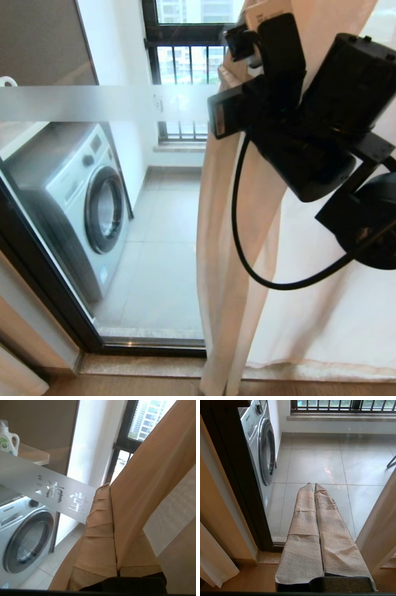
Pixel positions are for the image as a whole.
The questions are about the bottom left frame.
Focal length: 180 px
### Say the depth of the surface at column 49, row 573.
~152.9 cm

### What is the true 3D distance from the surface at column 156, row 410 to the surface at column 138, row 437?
~27.6 cm

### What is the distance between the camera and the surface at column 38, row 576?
~148.3 cm

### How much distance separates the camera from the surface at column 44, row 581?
~146.1 cm

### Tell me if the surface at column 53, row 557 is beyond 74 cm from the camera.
Yes

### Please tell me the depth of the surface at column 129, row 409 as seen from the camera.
~164.1 cm

